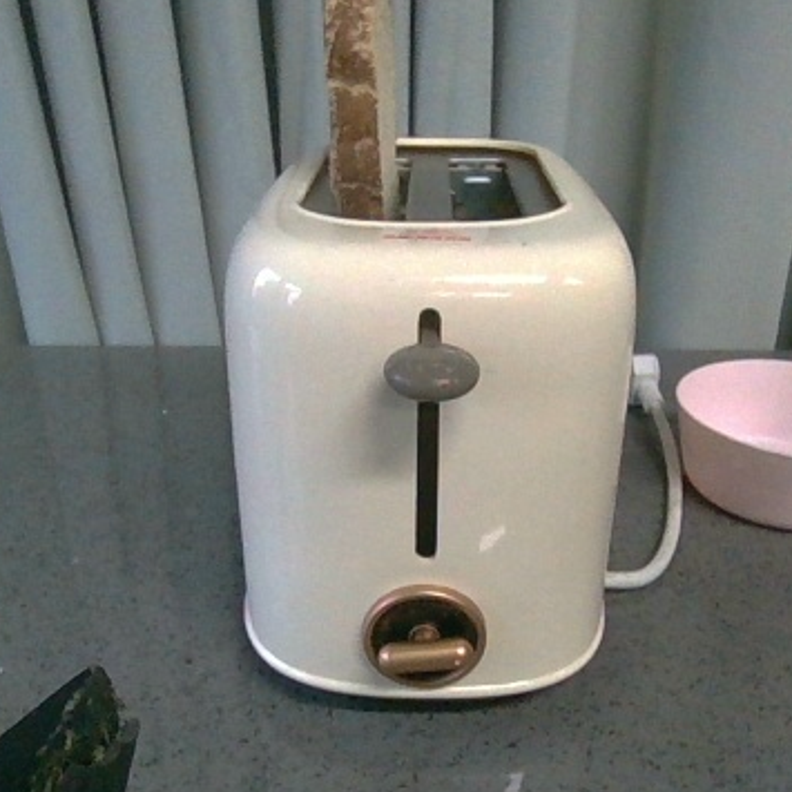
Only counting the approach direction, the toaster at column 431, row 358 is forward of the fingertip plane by 5.3 inches.
